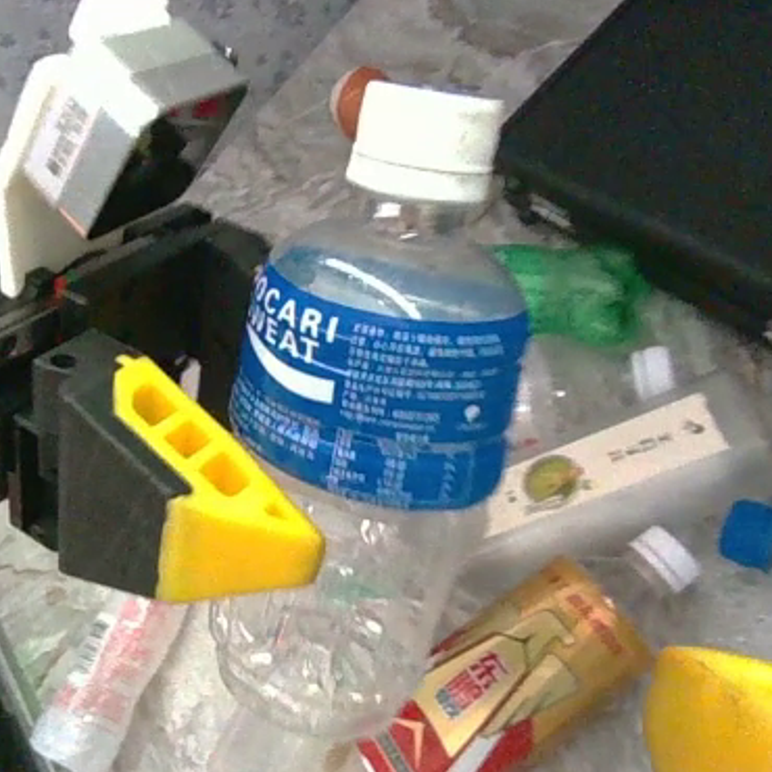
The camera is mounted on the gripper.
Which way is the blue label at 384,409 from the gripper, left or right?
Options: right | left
right
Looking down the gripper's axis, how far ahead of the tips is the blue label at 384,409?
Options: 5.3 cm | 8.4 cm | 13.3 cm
8.4 cm
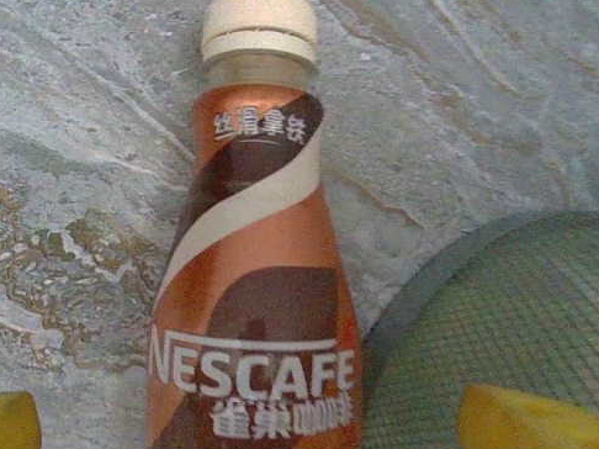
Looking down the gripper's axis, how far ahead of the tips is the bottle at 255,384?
1.1 cm
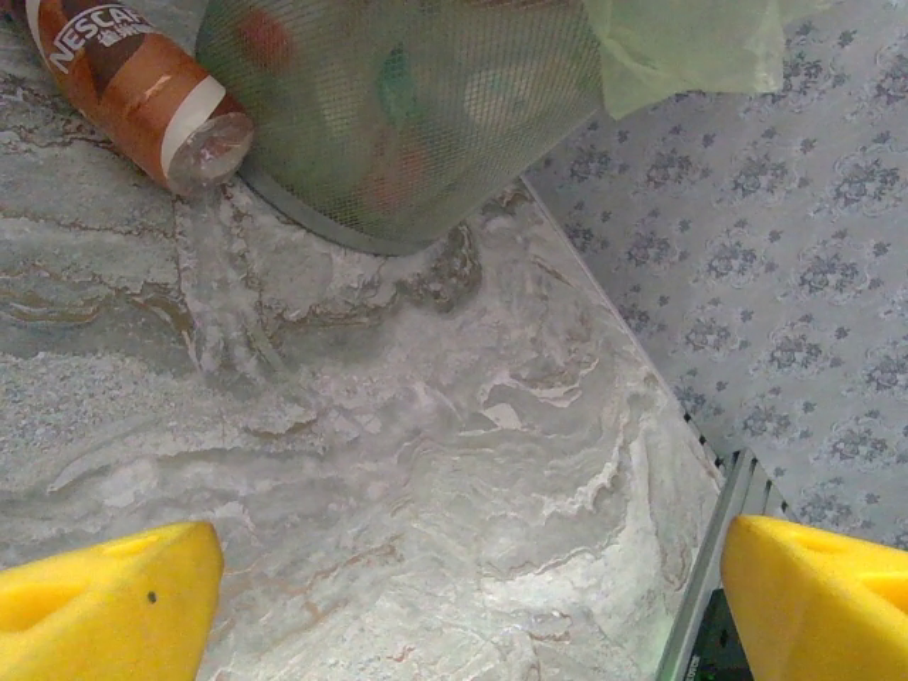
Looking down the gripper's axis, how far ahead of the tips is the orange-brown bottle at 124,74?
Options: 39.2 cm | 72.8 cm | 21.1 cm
21.1 cm
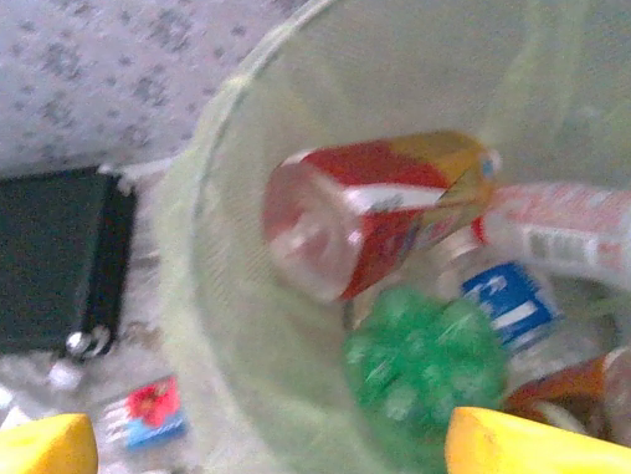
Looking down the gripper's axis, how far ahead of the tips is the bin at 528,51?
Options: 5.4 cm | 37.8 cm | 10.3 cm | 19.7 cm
19.7 cm
